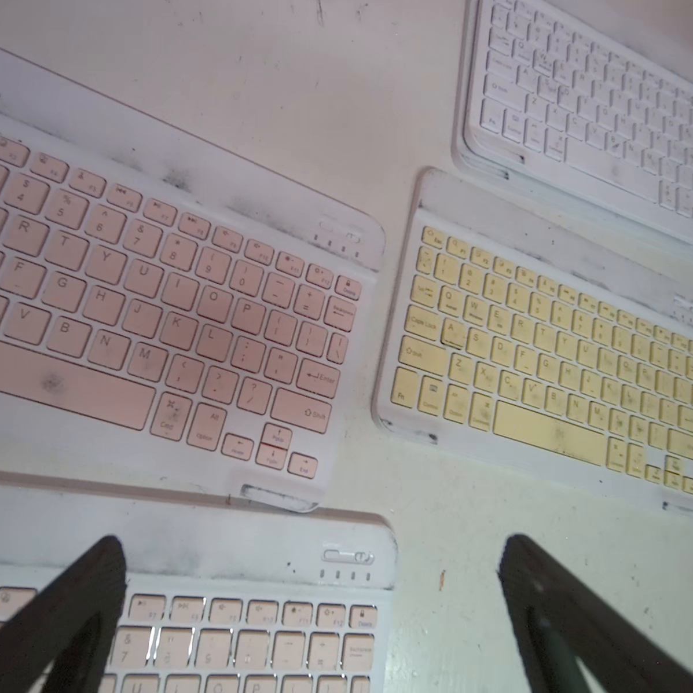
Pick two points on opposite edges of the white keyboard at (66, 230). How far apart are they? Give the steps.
Actual size ≈ 15.0 cm
Edges: (12, 432), (103, 97)
Apparent size = √((103 − 12)² + (432 − 97)²) = 347 px
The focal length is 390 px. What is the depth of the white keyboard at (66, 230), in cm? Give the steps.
Depth = focal length × actual size / apparent size = 390 × 15.0 / 347 = 16.9 cm
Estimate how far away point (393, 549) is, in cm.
19.7
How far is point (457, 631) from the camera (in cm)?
20.4
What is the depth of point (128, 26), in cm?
19.8
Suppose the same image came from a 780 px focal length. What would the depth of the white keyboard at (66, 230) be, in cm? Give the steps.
Depth = focal length × actual size / apparent size = 780 × 15.0 / 347 = 33.7 cm
